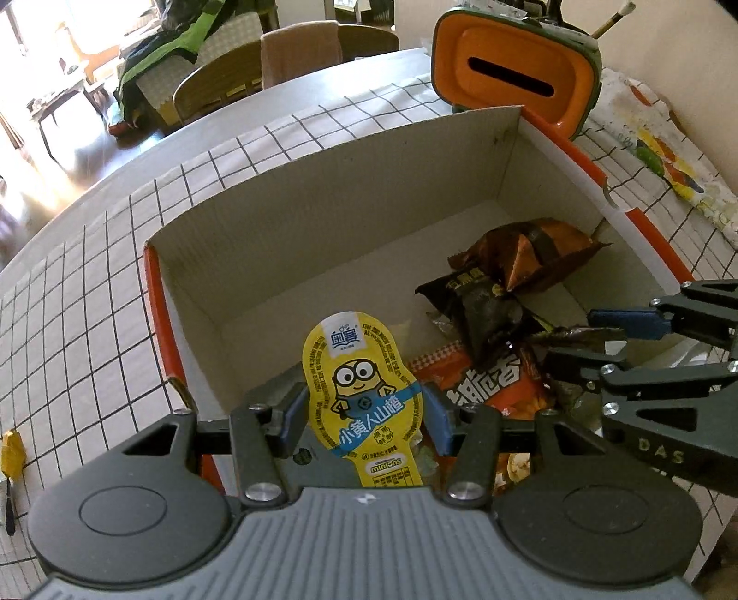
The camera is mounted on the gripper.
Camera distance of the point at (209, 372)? About 172 millimetres.
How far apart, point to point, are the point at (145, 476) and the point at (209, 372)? About 121 millimetres.
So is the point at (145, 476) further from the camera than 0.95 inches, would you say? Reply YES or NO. YES.
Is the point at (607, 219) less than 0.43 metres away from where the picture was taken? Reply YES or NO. YES.
